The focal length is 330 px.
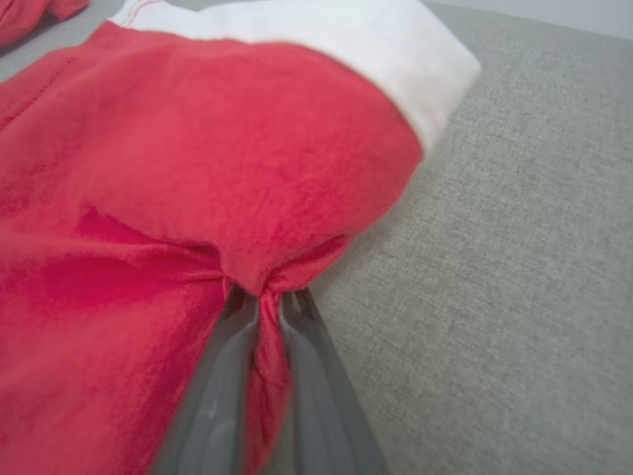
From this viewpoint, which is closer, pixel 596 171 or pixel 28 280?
pixel 28 280

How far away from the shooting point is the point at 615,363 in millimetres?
90

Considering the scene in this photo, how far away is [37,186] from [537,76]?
22.8 cm

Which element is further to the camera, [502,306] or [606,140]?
[606,140]

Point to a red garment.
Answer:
[122, 198]

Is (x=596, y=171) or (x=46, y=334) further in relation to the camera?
(x=596, y=171)

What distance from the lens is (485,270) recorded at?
0.353 feet

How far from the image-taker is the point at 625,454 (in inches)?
3.07

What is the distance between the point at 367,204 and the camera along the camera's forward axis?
0.096 m

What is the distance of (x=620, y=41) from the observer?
194 mm

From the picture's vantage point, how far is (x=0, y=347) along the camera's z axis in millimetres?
92

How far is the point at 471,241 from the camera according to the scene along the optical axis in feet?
0.373

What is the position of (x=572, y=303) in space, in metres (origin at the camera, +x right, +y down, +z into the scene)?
(0.076, 0.020, 0.100)

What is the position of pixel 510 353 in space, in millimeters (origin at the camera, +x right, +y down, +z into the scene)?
(55, 33, 93)

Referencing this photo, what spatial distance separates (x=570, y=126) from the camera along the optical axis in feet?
0.475

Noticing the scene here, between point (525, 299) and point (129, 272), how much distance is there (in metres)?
0.127

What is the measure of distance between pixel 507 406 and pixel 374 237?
0.205 ft
